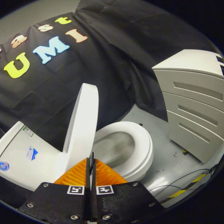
The grey floor near (167, 155) lies at roughly 51.0 cm from the camera.
Of the point at (130, 183) and the point at (154, 60), the one in front from the camera's view is the point at (130, 183).
Checking the point at (171, 113) against the point at (72, 51), the one with less depth is the point at (171, 113).
The point at (171, 113) and the grey floor near (167, 155) are 31.0 cm apart.
